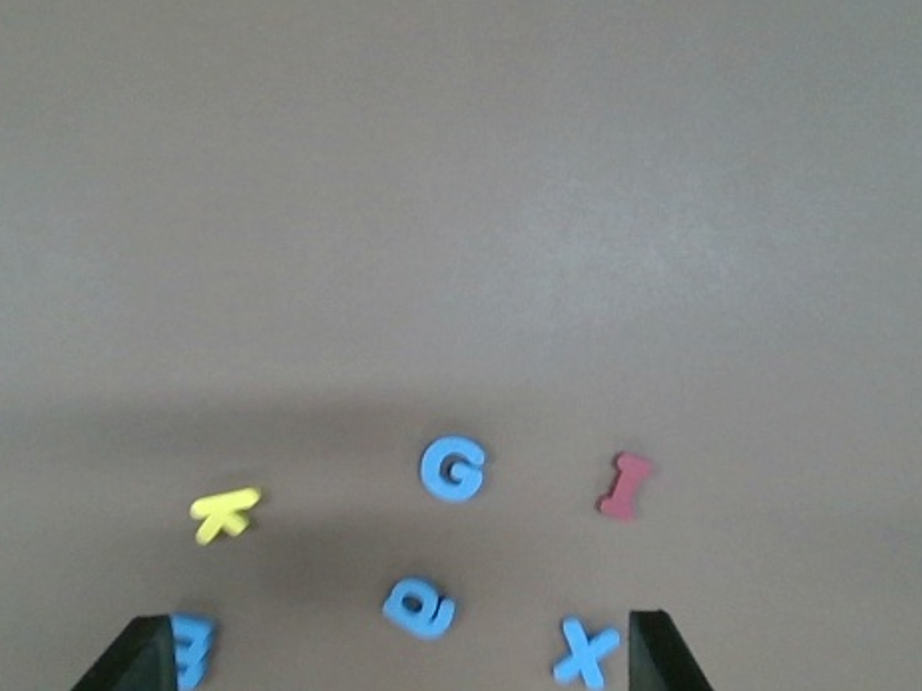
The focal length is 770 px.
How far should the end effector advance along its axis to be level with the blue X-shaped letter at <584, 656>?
20.6 cm.

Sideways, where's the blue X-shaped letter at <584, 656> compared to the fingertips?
7.8 cm to the right.

